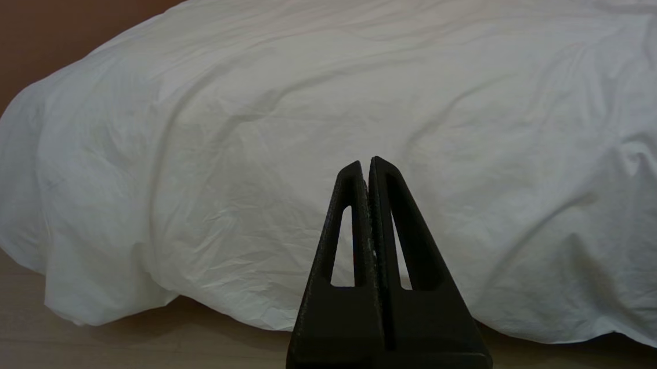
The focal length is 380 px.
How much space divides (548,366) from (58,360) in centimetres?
104.5

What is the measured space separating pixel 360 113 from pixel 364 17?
0.979ft

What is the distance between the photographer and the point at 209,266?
23.74 inches

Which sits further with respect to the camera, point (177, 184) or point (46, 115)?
point (46, 115)

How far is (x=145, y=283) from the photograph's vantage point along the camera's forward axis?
0.634 meters

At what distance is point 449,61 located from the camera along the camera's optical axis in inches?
20.68

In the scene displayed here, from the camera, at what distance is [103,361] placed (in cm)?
83.3

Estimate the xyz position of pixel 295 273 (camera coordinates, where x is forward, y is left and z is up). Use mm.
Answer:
(569, 50, -134)

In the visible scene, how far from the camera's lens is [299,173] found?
0.519 metres

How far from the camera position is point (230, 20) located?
778 mm

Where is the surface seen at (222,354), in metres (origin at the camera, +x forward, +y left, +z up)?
(0.817, 0.230, -0.369)

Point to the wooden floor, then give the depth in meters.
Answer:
(106,346), 0.859 meters

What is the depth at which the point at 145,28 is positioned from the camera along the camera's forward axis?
0.826 metres

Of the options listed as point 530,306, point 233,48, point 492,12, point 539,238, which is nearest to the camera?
point 539,238

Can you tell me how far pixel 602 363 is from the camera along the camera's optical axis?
712 millimetres

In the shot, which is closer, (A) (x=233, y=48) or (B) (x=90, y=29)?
(A) (x=233, y=48)

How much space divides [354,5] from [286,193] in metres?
0.494

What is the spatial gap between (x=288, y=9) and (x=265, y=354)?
750mm
